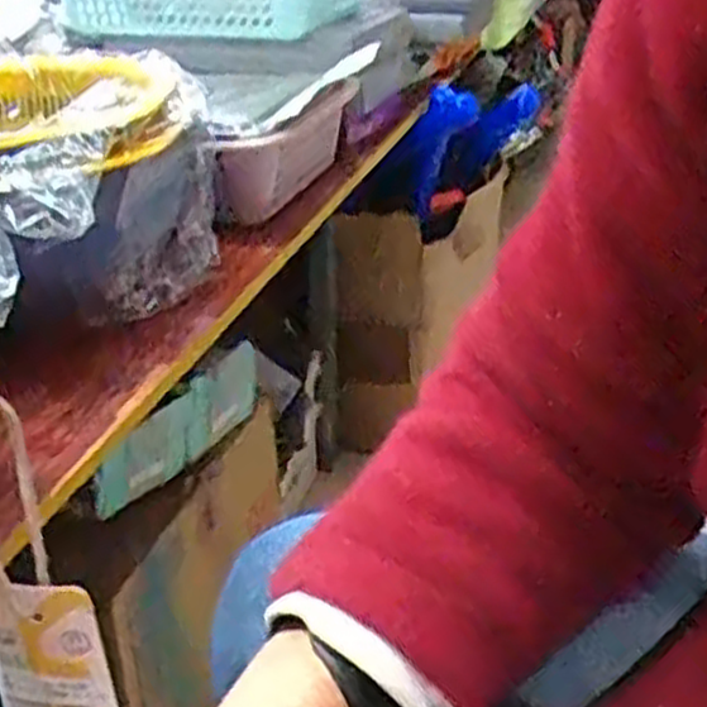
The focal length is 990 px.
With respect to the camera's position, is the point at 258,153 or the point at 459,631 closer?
the point at 459,631

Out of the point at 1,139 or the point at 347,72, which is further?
the point at 347,72

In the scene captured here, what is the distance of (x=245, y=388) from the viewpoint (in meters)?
0.892

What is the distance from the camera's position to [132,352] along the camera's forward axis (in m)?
0.630

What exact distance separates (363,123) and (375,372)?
0.376 m

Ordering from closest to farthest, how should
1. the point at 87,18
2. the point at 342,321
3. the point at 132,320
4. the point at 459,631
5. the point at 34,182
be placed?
the point at 459,631, the point at 34,182, the point at 132,320, the point at 87,18, the point at 342,321

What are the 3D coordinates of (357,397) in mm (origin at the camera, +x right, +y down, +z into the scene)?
(4, 54, 1205)

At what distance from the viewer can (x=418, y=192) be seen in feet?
3.879

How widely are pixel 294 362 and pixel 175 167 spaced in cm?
51.6

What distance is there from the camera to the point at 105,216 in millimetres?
520

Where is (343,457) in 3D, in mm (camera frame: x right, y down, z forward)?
(-13, 127, 1219)

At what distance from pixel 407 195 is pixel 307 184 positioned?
352 millimetres

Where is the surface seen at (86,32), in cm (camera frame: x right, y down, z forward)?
(-25.2, -30.4, 91.3)

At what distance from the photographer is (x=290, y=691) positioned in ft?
1.089

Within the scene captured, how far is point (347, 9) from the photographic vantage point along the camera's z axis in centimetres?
94.5

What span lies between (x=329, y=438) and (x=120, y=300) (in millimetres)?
625

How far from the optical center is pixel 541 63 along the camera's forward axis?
163.0 cm

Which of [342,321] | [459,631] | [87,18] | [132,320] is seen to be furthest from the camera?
[342,321]

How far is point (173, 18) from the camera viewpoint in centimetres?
86.6

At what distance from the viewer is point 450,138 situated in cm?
121.3

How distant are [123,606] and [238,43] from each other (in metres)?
0.493

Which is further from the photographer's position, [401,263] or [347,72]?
[401,263]

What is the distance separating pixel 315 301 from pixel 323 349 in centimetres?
6.8
